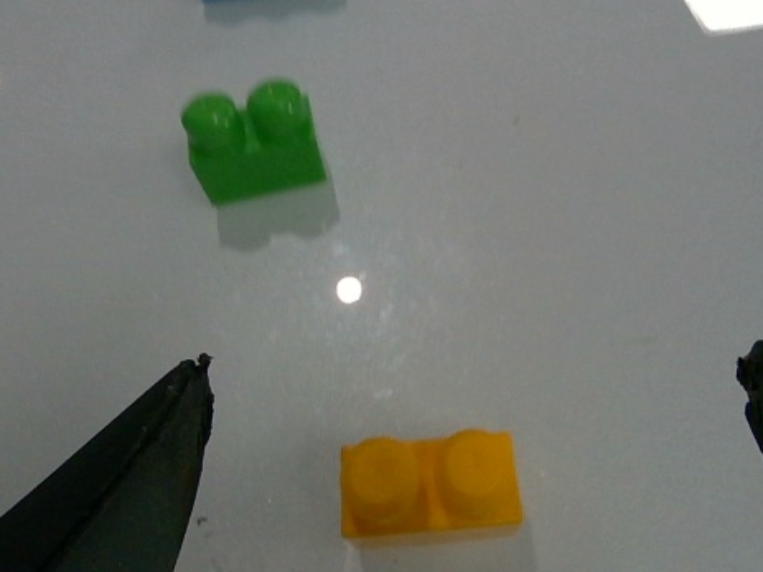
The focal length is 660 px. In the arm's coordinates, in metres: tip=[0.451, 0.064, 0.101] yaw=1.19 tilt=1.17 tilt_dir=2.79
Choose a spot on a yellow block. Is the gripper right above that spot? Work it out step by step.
Yellow block: pixel (432, 482)
Going straight down, the gripper lands at: (442, 539)
Error right in the picture ≈ -0.003 m
Error up in the picture ≈ 0.016 m
Picture right, in the arm's axes = (cos(yaw), sin(yaw)) = (cos(1.19), sin(1.19)) = (0.372, 0.928)
Picture up, in the arm's axes = (-sin(yaw), cos(yaw)) = (-0.928, 0.372)
Move = error right * picture right + error up * picture up = -0.003 * (0.372, 0.928) + 0.016 * (-0.928, 0.372) = (-0.016, 0.003) m
Goal = tip + move = (0.451, 0.064) + (-0.016, 0.003) = (0.435, 0.067) m
Length of the move = sqrt((-0.016)^2 + 0.003^2) = 0.016 m
Lined up (within 0.02 m)? 0.016 < 0.02, so yes
